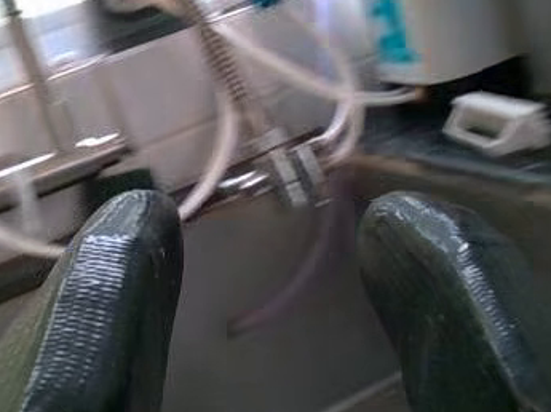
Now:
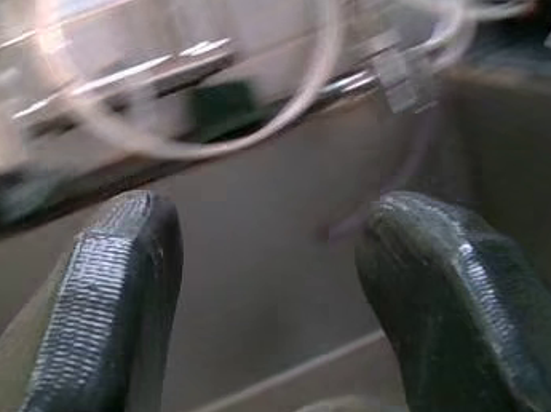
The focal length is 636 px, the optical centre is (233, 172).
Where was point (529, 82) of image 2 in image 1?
[427, 170]
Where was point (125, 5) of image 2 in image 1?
[5, 99]
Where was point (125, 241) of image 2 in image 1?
on the gripper
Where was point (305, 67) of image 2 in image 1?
[205, 156]
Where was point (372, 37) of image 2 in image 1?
[264, 133]
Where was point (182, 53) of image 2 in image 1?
[73, 147]
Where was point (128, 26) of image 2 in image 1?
[8, 122]
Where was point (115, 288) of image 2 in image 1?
on the gripper
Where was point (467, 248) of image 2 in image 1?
on the gripper
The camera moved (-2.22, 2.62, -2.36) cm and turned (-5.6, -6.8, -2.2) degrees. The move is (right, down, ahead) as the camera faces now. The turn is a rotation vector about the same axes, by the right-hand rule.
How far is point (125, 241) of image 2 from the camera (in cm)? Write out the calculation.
In image 1: it moves with the camera, so can't triangulate
Estimated depth ≈ 7.3 cm
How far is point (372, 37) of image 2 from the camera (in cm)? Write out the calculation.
In image 1: (264, 133)
Lens distortion: small
Without the rotation = (264, 133) rotated by (5.6, 6.8, 2.2) degrees = (344, 72)
Shift in y = 72 - 37 = 35 px
Pixels from centre = 72 - 172 = -100 px
Depth = (focal length * move down - pixels from centre * move ahead) / shift = (636 * 2.62 - (-100) * (-2.36)) / 35 = (1666.32 - 236) / 35 = 1430.32 / 35 = 40.9 cm
